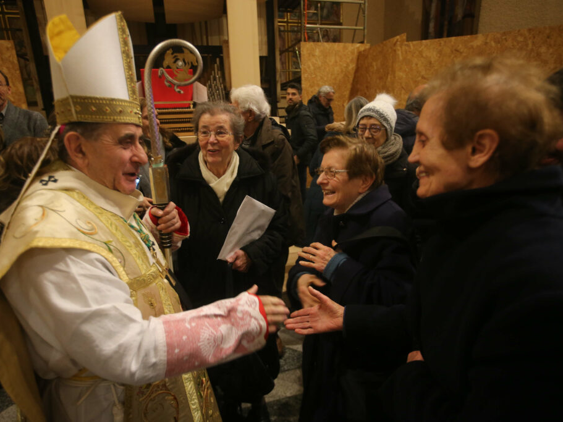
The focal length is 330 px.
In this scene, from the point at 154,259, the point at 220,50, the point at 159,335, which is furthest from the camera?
the point at 220,50

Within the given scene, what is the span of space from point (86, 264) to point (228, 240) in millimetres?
1188

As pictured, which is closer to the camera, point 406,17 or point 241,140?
point 241,140

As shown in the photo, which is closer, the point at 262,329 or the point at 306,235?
the point at 262,329

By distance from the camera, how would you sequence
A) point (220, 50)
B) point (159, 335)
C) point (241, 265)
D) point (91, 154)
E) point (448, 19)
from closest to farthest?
point (159, 335)
point (91, 154)
point (241, 265)
point (220, 50)
point (448, 19)

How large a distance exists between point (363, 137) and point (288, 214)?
0.95 m

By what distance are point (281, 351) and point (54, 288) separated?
2.34m

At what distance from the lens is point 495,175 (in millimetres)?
869

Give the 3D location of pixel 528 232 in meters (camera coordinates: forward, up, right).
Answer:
(0.76, -0.05, 0.57)

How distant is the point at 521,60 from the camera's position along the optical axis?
86cm

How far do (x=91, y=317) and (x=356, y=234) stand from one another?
119 centimetres

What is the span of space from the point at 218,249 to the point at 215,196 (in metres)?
0.36

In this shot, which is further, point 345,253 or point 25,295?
point 345,253

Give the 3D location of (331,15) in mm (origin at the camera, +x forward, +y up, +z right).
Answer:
(10242, 6141, 1562)

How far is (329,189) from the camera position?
177 centimetres

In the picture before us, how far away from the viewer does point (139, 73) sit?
5.44 m

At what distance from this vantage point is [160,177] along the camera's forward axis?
1.41 meters

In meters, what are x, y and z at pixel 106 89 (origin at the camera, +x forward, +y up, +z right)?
(1.15, 0.43, -0.63)

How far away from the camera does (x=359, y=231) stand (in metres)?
1.64

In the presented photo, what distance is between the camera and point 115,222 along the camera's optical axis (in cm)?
120

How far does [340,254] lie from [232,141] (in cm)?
114

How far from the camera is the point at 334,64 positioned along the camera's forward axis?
271 inches

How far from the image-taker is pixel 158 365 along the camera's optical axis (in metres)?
0.92
